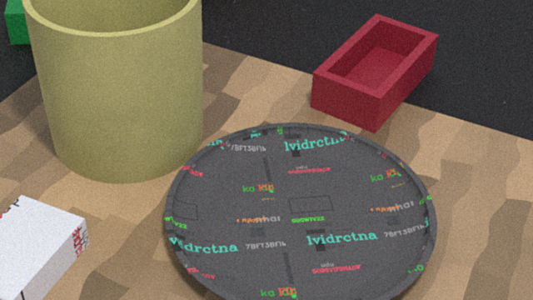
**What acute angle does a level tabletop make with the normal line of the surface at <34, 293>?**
0 degrees

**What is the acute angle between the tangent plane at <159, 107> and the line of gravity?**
1 degree

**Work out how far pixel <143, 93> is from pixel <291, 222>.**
109mm

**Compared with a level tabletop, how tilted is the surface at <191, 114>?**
89 degrees

